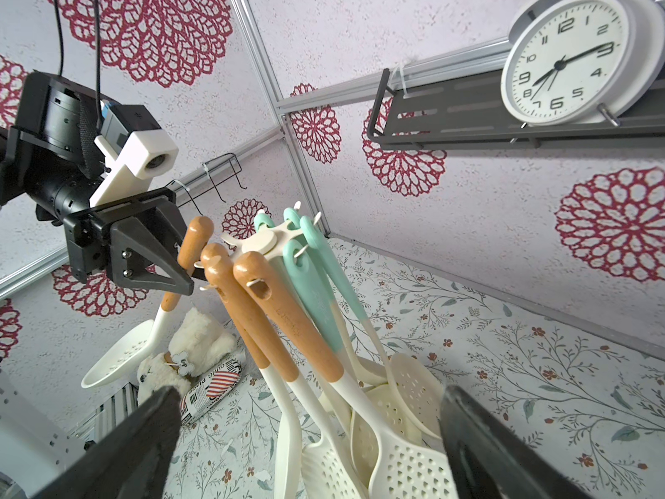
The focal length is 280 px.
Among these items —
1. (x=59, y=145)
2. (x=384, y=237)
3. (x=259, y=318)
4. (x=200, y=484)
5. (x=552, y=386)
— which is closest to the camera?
(x=259, y=318)

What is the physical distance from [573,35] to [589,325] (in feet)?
1.469

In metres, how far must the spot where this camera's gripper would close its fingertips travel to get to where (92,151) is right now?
0.289

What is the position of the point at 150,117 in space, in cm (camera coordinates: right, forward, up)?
(-14.2, 20.4, 9.6)

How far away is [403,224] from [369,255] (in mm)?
143

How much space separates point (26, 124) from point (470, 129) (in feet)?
1.617

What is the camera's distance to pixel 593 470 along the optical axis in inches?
14.66

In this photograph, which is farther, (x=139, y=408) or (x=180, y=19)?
(x=180, y=19)

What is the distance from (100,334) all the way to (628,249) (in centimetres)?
107.0

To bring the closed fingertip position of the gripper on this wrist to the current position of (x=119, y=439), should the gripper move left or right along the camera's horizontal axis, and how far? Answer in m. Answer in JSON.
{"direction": "left", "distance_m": 0.046}

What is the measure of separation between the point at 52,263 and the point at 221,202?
399 millimetres

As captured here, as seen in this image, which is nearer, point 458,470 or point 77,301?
point 458,470

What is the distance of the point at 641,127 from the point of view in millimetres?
265

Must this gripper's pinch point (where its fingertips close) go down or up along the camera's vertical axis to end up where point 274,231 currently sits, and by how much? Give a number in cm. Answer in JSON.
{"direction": "up", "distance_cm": 6.2}

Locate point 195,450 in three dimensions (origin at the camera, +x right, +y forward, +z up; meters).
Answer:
(-0.272, 0.539, -0.372)

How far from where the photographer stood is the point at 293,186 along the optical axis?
938 mm

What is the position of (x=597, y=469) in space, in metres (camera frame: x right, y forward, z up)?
(0.321, 0.372, -0.250)

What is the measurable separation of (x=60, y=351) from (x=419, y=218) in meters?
0.921

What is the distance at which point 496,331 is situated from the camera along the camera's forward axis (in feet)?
1.787

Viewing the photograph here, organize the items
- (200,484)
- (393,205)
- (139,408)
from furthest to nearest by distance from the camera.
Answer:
(393,205)
(200,484)
(139,408)

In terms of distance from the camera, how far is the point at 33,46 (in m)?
0.484

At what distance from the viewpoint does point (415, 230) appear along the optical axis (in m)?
0.729

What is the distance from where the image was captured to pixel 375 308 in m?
0.676

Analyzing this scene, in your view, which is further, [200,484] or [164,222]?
[200,484]

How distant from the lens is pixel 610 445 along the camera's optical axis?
0.386 meters

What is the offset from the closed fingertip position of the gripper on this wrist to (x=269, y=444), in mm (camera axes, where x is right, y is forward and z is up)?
(-108, 411, -283)

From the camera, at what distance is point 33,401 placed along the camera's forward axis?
2.019 feet
